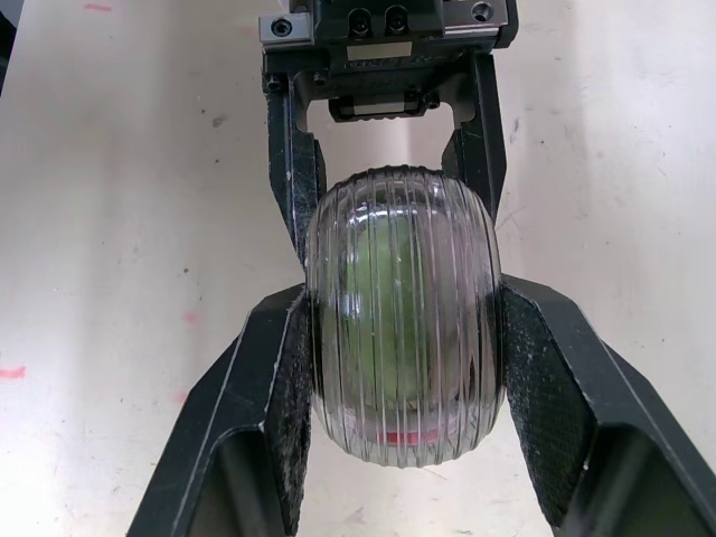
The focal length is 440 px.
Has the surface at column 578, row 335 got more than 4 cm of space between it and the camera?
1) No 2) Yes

2

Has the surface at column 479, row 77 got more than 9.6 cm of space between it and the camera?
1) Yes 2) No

1

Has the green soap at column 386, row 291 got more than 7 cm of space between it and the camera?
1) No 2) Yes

2

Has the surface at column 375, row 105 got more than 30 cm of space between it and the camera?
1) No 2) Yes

1

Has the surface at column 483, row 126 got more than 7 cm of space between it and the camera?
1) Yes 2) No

1

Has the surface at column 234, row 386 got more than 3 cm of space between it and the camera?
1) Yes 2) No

1

